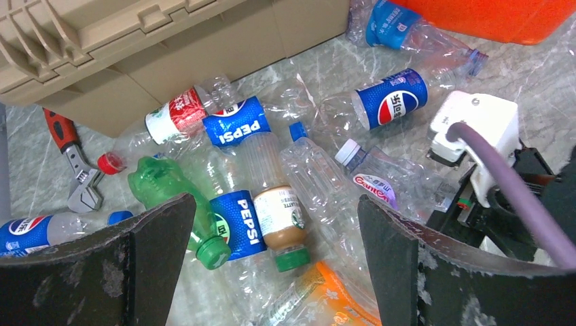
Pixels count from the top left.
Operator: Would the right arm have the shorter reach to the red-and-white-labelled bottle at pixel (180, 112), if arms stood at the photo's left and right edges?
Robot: No.
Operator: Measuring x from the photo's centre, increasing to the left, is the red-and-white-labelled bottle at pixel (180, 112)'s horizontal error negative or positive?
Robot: Positive.
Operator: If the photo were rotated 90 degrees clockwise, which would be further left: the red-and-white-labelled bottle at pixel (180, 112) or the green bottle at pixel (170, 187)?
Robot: The green bottle.
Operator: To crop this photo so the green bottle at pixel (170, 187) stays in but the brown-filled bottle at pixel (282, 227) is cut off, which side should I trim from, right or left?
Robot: Right.
